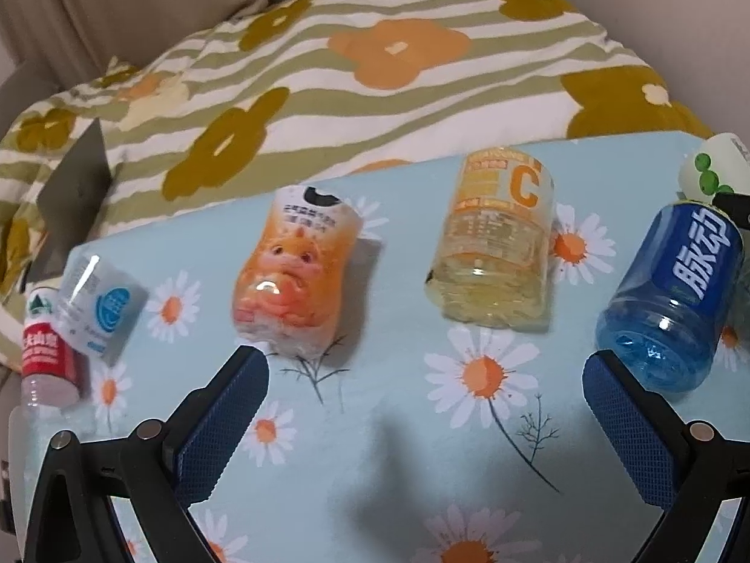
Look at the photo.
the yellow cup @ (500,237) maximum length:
0.096m
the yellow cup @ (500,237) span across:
0.057m
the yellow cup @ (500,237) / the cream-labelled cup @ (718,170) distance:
0.157m
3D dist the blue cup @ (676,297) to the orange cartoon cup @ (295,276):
0.175m
